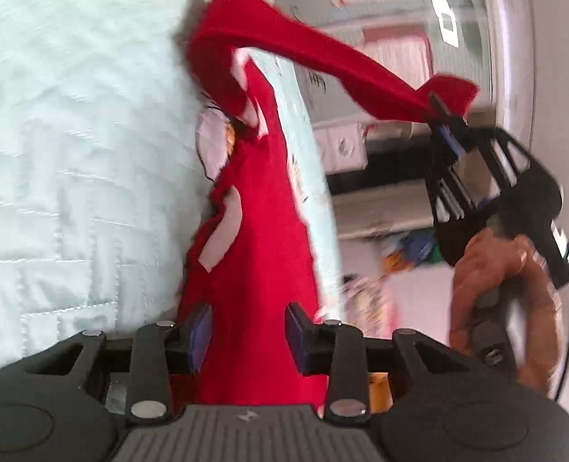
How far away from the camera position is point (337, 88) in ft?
7.499

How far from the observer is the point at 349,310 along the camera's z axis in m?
1.940

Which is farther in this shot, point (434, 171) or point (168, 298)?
point (434, 171)

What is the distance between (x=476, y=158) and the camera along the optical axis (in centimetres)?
292.7

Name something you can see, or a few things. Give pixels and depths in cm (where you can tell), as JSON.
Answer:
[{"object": "red garment", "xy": [253, 211]}, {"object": "pale green quilt", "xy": [25, 125], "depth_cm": 8.3}]

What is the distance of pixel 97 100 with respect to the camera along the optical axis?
0.125 m

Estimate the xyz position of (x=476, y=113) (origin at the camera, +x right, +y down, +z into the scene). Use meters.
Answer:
(1.750, -1.027, 2.550)

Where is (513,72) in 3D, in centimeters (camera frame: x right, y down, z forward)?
(188.3, -124.1, 204.0)

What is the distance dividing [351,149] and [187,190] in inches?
99.33

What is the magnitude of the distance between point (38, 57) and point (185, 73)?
15.2 cm

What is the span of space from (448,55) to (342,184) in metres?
2.317

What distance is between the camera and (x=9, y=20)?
0.070 m

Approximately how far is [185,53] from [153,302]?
0.193m

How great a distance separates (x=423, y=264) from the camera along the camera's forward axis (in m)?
2.930

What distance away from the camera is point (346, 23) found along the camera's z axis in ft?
6.509

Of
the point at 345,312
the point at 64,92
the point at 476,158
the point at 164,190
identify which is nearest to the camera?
the point at 64,92

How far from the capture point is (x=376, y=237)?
10.754 ft

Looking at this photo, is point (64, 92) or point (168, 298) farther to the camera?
point (168, 298)
